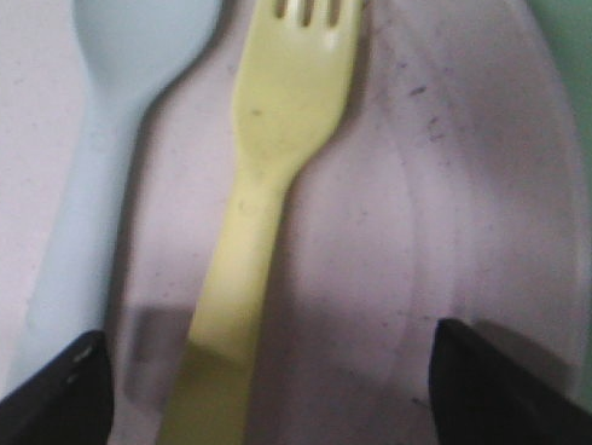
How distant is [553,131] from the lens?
0.11 m

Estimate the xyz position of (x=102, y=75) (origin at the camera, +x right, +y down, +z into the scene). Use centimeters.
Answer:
(-4.1, -3.1, 12.5)

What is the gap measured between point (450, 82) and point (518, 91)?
0.02 metres

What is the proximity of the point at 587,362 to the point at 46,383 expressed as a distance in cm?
11.4

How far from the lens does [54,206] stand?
13.2 centimetres

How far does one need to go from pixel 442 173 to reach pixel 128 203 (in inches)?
2.71

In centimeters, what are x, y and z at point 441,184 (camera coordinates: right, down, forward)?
(3.1, -0.8, 12.9)

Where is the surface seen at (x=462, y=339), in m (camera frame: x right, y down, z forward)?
(0.029, 0.020, 0.106)

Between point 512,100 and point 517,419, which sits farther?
point 512,100

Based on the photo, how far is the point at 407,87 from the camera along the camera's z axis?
0.13 metres

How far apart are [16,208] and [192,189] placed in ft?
0.13

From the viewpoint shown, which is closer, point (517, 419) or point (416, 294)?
point (517, 419)

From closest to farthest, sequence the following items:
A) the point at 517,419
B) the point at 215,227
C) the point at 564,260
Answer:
the point at 517,419
the point at 564,260
the point at 215,227

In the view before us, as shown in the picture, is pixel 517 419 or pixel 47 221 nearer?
pixel 517 419

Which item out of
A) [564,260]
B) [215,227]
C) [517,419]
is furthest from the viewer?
[215,227]

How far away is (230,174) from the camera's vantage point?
0.13 metres

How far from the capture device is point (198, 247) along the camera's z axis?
5.24 inches

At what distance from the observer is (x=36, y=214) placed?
132mm

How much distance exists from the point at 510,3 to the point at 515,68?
1.2 cm

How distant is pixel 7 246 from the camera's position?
133 mm

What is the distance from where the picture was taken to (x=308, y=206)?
133 millimetres

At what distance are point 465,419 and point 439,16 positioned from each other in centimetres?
7.7

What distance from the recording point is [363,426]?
133 mm
